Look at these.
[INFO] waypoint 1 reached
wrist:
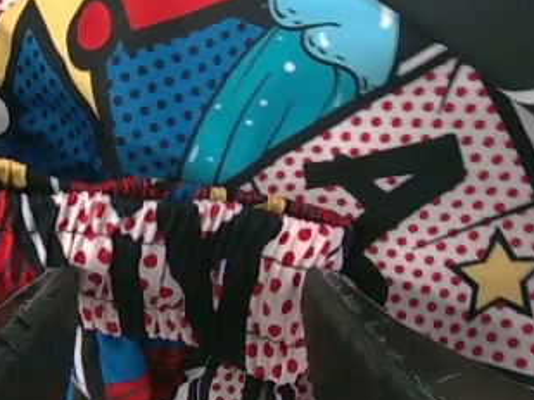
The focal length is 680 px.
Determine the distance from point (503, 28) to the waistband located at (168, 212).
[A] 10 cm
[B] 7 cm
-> B
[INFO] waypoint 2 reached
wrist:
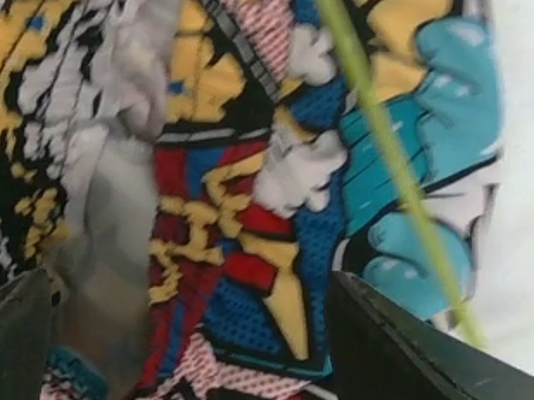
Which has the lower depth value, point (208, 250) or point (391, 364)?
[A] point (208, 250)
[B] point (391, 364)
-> B
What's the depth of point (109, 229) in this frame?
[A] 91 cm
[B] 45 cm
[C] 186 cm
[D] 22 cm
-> D
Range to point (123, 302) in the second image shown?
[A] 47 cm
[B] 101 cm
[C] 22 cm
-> C
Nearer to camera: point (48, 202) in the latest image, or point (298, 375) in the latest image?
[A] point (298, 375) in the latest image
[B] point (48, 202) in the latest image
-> B
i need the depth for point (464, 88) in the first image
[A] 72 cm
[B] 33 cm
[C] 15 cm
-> C
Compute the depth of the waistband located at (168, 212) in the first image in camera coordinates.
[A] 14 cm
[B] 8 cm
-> A
